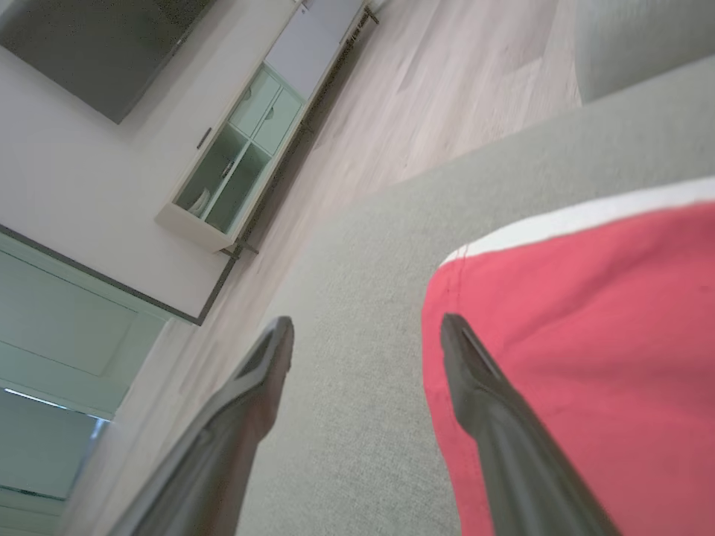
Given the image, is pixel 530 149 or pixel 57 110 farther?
pixel 57 110

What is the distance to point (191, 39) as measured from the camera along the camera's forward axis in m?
2.188

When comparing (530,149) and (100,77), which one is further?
(100,77)

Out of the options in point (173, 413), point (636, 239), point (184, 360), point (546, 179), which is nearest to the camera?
point (636, 239)

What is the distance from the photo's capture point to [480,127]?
1076 millimetres

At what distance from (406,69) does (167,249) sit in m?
1.577

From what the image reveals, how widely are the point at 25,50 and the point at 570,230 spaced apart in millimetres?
2521

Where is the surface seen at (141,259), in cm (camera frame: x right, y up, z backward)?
(-119.2, 4.6, -203.3)

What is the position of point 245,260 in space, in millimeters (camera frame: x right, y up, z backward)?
(-667, 45, -2204)

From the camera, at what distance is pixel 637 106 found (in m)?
0.229

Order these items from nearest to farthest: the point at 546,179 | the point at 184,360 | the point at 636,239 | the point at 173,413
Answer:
the point at 636,239, the point at 546,179, the point at 173,413, the point at 184,360

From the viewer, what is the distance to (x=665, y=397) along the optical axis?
13.7cm

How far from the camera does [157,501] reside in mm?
53

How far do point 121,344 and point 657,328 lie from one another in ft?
10.373

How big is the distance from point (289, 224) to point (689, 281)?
1.858m

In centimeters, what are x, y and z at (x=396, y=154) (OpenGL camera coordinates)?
(14.6, 42.1, -140.4)

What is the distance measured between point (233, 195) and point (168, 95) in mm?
652

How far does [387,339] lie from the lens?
0.280 m

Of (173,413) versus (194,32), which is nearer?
(173,413)

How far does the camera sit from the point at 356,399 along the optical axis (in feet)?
0.894

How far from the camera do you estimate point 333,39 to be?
253.4 centimetres

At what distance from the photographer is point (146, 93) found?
2055mm

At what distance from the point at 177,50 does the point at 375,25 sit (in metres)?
1.430
